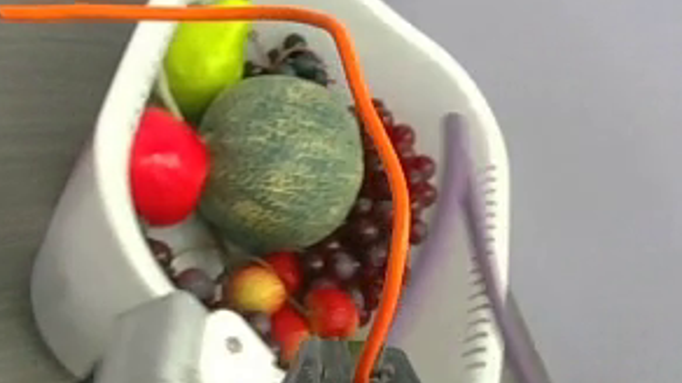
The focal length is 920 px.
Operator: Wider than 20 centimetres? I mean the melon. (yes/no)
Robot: No
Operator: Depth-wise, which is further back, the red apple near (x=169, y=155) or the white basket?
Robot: The red apple
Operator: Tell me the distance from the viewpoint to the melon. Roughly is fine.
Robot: 58 centimetres
